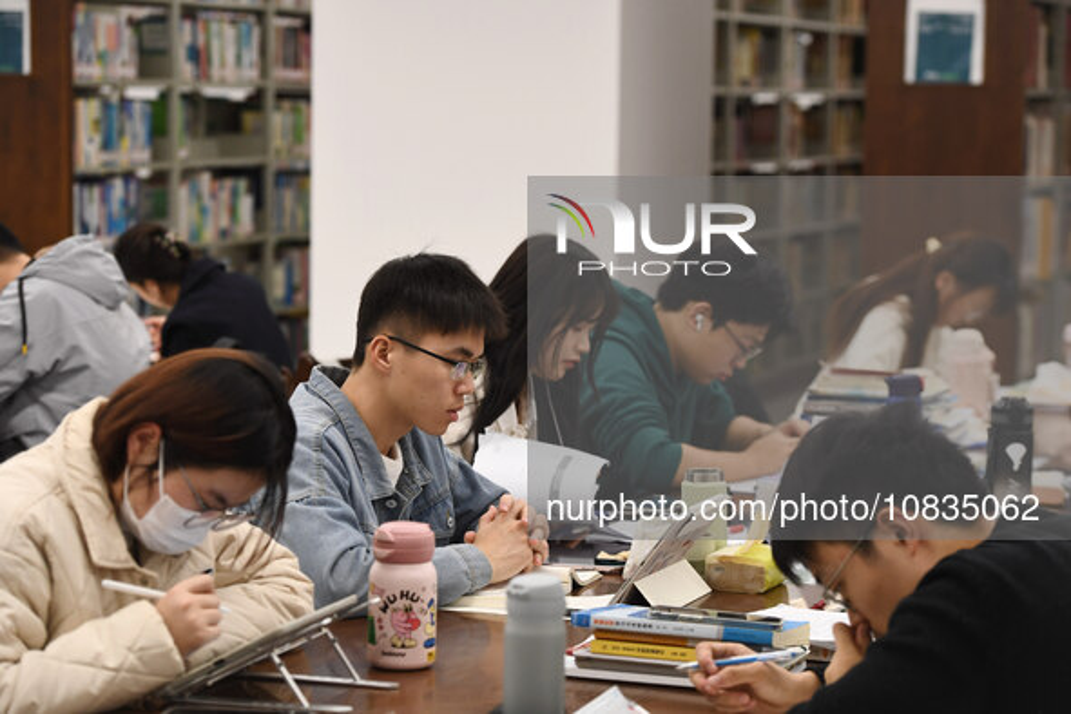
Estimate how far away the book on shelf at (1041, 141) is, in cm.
620.7
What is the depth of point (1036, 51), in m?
6.285
